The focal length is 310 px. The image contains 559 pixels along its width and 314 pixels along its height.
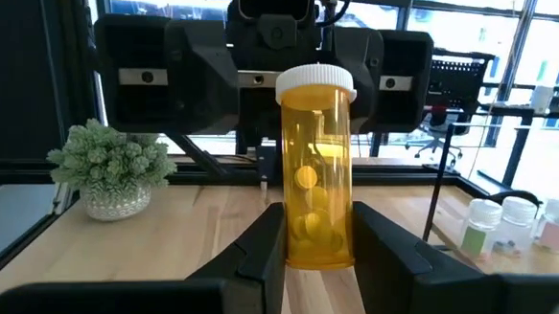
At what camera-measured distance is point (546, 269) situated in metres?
0.325

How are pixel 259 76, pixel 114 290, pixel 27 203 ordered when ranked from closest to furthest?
1. pixel 114 290
2. pixel 259 76
3. pixel 27 203

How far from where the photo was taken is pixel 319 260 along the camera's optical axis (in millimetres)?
92

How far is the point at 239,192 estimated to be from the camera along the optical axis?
57.7 cm

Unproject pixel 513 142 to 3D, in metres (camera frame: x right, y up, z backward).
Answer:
(2.420, 0.154, -3.103)

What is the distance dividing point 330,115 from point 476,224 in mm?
314

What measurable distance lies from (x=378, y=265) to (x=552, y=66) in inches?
182.30

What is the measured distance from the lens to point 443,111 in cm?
227.7

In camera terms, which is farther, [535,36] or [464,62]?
[535,36]

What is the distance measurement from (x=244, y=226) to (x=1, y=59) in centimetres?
50.5

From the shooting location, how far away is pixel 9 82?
0.550m

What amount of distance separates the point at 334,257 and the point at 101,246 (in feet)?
1.321

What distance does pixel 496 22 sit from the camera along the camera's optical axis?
3.353 metres

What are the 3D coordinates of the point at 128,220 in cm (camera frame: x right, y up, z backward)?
(-22.4, -9.5, -46.3)

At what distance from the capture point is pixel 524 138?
3010 mm

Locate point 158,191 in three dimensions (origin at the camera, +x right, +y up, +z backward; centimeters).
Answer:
(-21.6, -6.3, -56.1)

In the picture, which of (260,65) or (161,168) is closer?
(260,65)

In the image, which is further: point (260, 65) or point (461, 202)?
point (461, 202)

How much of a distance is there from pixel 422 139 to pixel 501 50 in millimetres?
1313

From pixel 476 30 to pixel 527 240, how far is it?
152.18 inches

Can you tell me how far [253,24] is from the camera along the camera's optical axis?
17.0 centimetres

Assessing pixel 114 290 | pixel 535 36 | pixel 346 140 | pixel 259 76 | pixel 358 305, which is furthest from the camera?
pixel 535 36

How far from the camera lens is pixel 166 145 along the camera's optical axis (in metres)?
0.467
